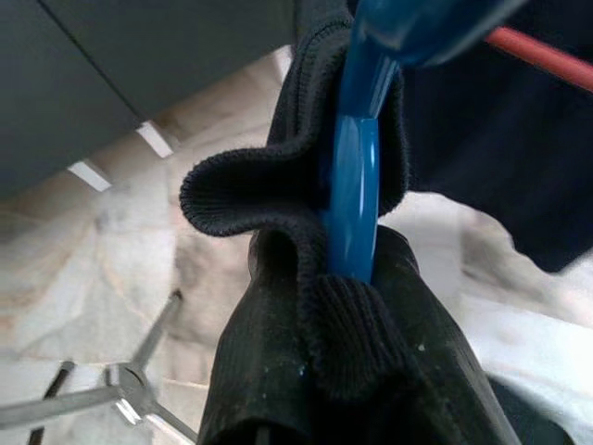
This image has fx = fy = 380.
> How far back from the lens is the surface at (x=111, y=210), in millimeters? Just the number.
997
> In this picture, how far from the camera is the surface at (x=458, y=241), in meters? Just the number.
0.792
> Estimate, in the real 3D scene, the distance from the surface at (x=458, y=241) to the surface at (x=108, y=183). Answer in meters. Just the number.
0.897
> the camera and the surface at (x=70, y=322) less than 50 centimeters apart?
No
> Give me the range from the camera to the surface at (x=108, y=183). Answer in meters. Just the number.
1.021
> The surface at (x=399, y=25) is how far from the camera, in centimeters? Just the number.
6.3
